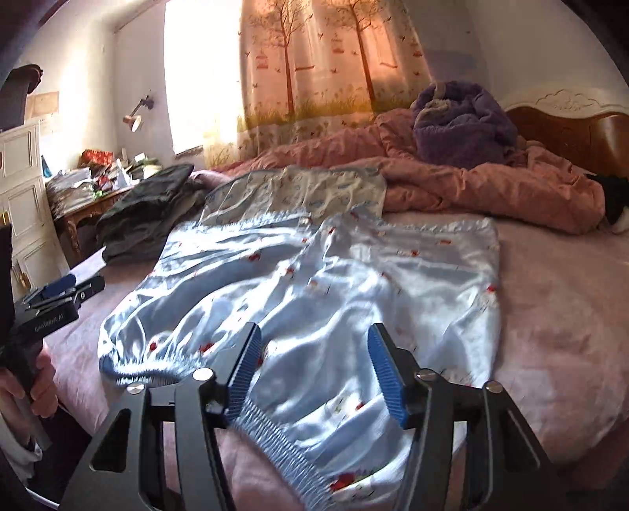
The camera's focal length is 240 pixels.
Answer this for the image: the spot at 406,280 closer to the camera than the spot at 267,216? Yes.
In this picture, how far from the camera is the pants located at 334,275? 247 mm.
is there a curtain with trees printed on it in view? Yes, there's a curtain with a tree print by the window.
From this vantage point, how far off is the spot at 194,132? 1361 mm.
Could you work out the distance between the spot at 242,191 and the spot at 406,89? 1233 mm.
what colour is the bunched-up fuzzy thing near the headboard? It's purple.
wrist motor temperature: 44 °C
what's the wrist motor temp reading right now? The wrist motor is at 44 °C.
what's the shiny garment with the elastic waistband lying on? It's lying on the bed.
